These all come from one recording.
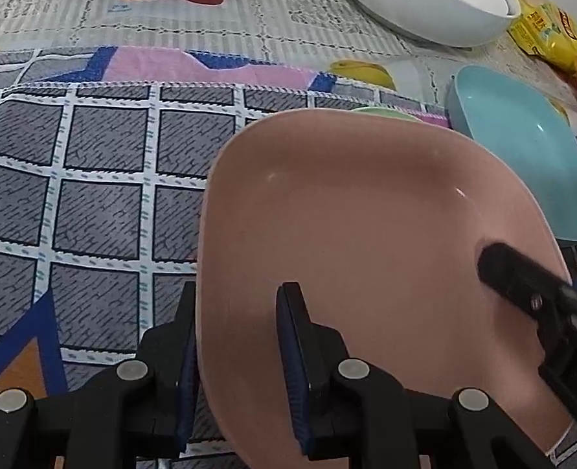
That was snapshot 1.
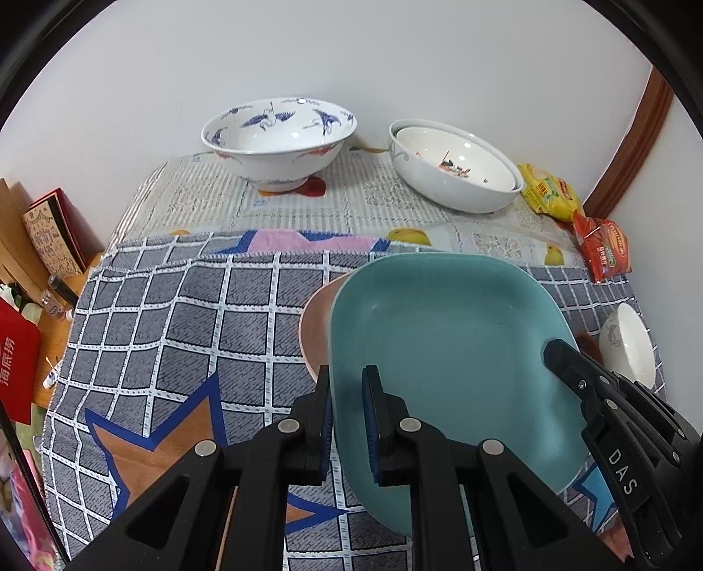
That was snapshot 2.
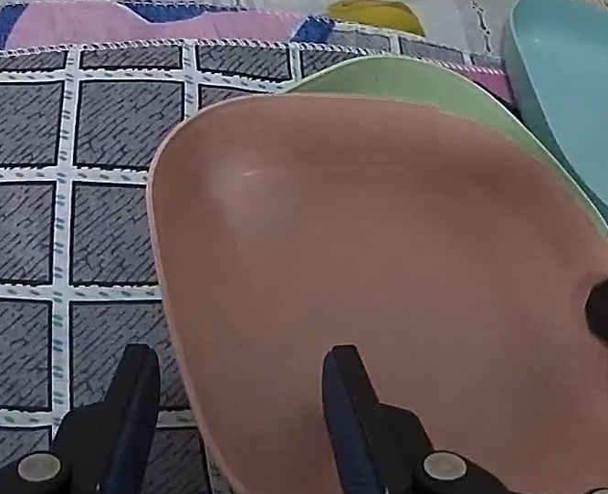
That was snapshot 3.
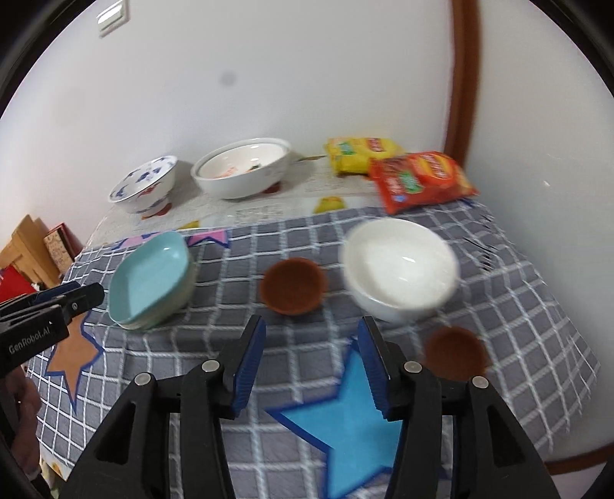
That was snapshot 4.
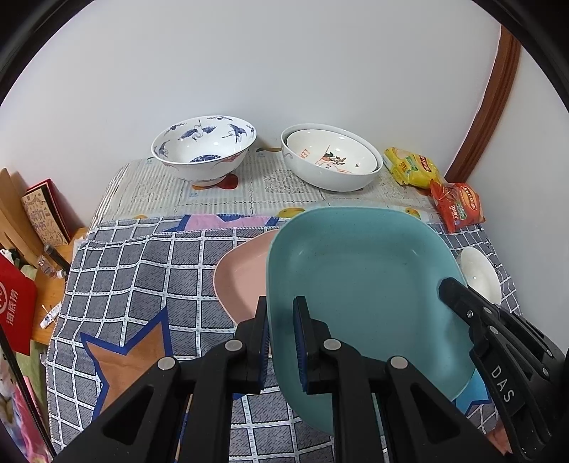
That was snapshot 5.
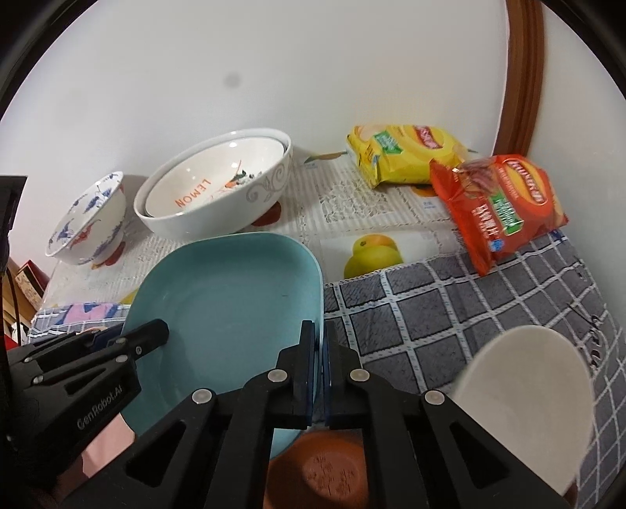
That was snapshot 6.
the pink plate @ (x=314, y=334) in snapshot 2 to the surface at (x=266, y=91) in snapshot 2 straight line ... 31.0 centimetres
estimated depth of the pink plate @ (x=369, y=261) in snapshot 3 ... 14.4 centimetres
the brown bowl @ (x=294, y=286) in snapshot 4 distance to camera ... 22.5 centimetres
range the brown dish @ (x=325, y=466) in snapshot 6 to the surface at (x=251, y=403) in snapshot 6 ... 6.7 centimetres
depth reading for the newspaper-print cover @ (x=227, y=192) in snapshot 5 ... 30.7 centimetres
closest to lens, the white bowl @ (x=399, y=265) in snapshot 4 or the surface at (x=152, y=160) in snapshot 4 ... the white bowl @ (x=399, y=265) in snapshot 4
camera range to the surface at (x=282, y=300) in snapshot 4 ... 21.4 centimetres
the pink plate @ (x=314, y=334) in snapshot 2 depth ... 15.0 centimetres
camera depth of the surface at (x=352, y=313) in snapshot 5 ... 13.9 centimetres
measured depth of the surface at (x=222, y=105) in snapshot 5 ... 31.6 centimetres
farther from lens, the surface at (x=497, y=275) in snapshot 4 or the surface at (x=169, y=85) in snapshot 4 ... the surface at (x=169, y=85) in snapshot 4
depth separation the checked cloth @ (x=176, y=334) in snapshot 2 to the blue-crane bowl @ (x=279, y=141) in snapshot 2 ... 12.9 centimetres
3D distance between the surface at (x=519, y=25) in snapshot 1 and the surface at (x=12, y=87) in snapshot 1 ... 43.9 centimetres
